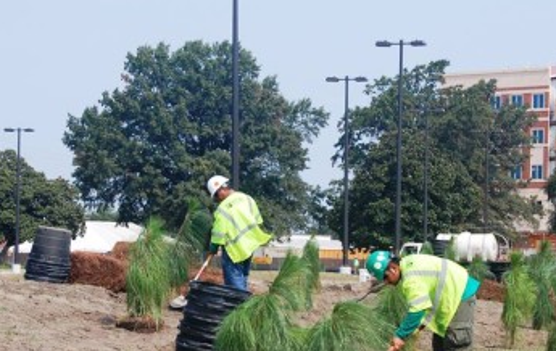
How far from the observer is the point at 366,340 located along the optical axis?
8.12m

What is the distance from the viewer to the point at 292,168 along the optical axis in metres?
73.2

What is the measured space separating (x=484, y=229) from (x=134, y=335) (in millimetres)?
58641

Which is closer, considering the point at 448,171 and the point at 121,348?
the point at 121,348

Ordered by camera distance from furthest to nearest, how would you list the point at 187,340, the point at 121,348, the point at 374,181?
the point at 374,181 > the point at 121,348 > the point at 187,340

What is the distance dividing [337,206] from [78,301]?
5296cm

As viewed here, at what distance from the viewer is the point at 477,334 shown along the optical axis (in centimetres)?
2257

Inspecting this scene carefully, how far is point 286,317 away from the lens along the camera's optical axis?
34.8ft

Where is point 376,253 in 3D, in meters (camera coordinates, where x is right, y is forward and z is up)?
(0.85, 12.49, -0.68)

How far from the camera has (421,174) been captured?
6748 centimetres

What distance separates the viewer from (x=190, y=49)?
241 feet

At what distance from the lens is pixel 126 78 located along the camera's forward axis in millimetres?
73347

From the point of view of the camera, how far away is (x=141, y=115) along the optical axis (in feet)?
235

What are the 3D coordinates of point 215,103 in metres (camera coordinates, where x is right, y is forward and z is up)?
(-3.13, 72.41, 3.57)

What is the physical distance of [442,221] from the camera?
6826cm

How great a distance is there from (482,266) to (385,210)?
141 feet

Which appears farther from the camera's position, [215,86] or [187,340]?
[215,86]

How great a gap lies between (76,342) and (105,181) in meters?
57.5

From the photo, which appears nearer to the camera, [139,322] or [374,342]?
[374,342]

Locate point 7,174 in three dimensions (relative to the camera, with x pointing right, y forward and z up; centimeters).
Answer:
(-1385, 7438, 4)

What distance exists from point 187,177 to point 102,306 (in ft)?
170

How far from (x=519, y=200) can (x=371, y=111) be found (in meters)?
9.67

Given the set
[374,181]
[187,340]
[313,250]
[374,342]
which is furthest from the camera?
[374,181]
